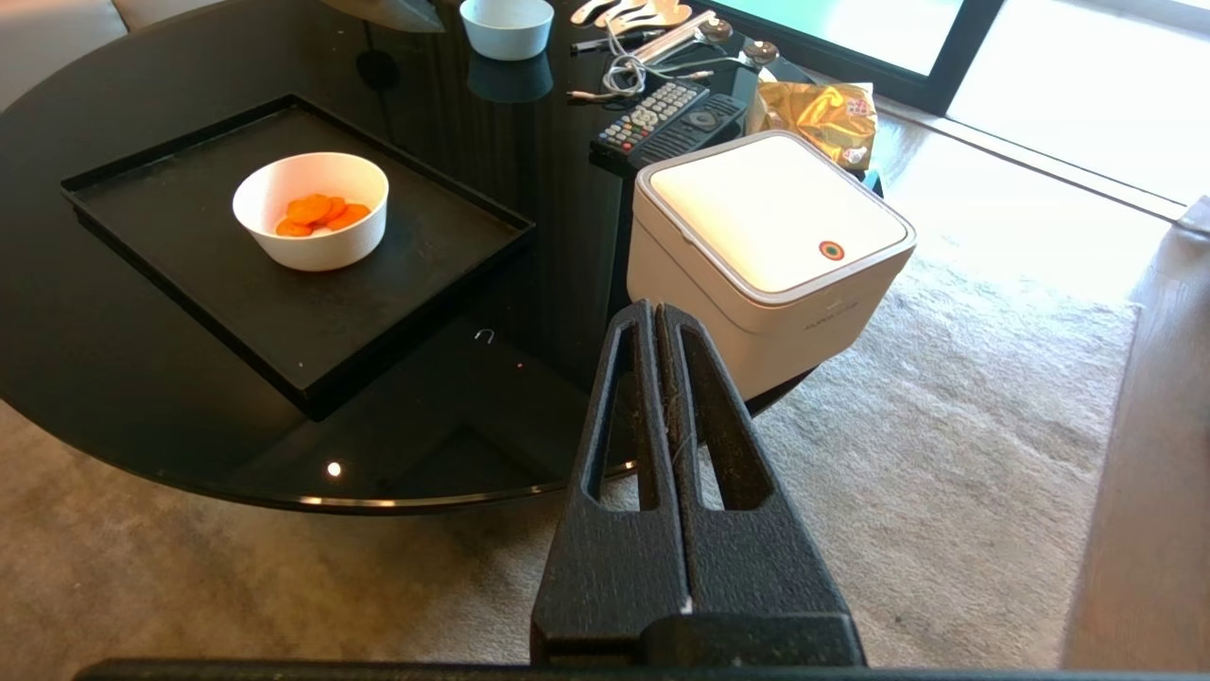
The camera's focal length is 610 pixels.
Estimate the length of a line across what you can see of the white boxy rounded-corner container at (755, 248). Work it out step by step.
True size ≈ 20.0 cm
Opposite edges: (657, 162), (857, 337)
Size in pixels = √((857 - 657)² + (337 - 162)²) = 266 px
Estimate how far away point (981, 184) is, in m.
1.52
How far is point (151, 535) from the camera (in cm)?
78.4
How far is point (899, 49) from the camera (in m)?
1.75
